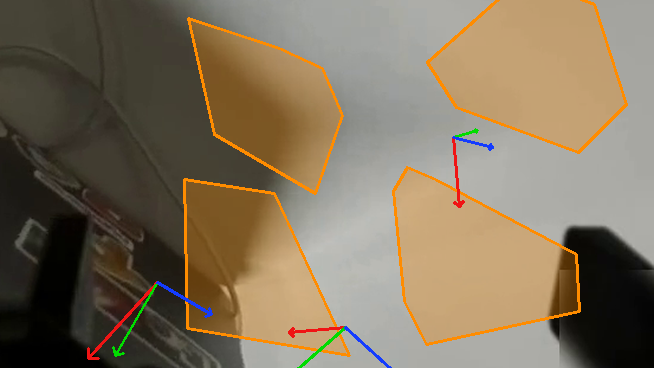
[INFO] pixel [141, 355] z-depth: 30.6 centimetres.
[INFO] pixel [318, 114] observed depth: 43.8 centimetres.
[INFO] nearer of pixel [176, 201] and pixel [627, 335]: Pixel [627, 335].
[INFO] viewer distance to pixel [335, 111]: 43.7 centimetres.
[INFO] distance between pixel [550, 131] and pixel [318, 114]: 11.1 centimetres.
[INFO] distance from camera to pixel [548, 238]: 46.7 centimetres.
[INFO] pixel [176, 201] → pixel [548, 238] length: 18.9 centimetres.
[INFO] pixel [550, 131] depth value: 44.6 centimetres.
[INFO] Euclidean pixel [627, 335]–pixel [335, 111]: 29.9 centimetres.
